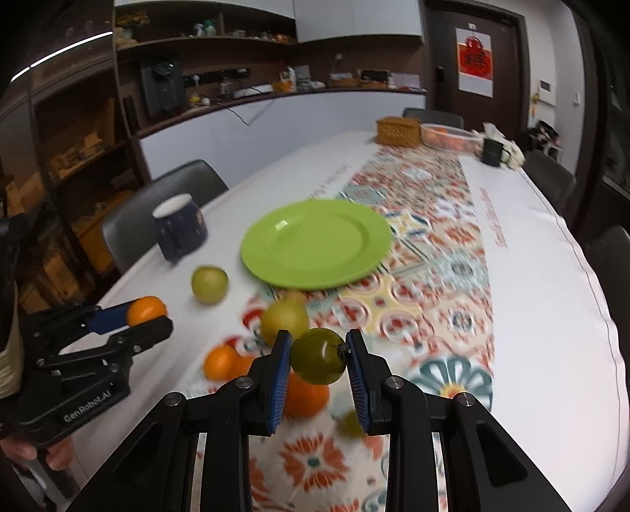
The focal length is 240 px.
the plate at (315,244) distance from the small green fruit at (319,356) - 10.3 inches
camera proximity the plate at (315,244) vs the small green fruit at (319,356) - The small green fruit
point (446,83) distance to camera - 57.4 inches
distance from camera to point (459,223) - 14.9 inches
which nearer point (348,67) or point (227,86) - Point (227,86)
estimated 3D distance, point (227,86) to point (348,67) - 43.9 inches
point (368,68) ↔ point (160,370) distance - 93.7 inches
